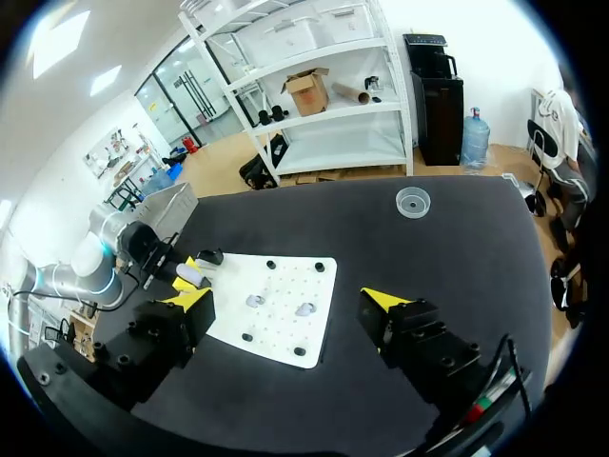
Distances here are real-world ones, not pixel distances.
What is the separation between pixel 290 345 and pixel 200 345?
6.57 inches

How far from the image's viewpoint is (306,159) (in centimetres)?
164.5

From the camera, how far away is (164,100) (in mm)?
3036

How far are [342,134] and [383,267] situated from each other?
68.15 inches

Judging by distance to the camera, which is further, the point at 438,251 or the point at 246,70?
the point at 246,70

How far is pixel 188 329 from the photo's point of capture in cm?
7.1

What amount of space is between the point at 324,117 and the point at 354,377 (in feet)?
4.31

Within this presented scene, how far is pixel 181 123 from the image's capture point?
3486 millimetres

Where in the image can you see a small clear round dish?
(411,200)

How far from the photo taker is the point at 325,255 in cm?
30.2

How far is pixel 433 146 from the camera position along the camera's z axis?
1.15 m

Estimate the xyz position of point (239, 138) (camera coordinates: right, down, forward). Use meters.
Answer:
(-0.939, -1.474, 3.246)

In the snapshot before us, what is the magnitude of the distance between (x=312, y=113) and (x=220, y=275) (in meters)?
1.18

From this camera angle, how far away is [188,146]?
3.80m

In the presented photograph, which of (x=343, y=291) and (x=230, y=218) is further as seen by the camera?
(x=230, y=218)

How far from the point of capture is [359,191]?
363 mm

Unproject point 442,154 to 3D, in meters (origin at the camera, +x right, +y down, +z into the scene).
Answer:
(1.134, -0.514, 1.157)

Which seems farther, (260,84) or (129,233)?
(260,84)
